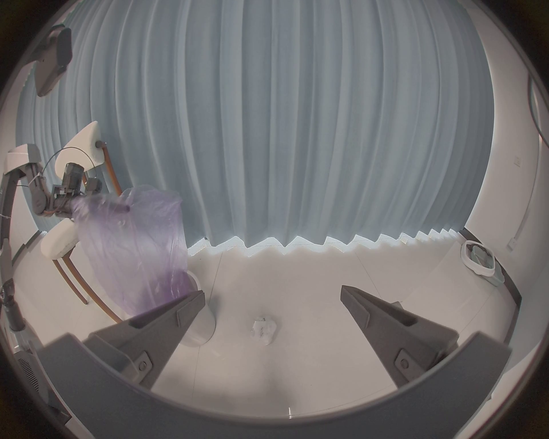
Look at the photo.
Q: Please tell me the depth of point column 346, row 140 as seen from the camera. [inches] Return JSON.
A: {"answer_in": 20.5}
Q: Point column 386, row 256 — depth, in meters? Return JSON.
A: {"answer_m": 0.740}
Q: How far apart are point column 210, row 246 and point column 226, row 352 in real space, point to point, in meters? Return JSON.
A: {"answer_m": 0.595}
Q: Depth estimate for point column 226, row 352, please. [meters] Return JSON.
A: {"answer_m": 0.395}
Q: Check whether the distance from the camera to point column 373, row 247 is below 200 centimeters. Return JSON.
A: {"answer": true}
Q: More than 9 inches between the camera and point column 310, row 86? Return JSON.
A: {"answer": true}
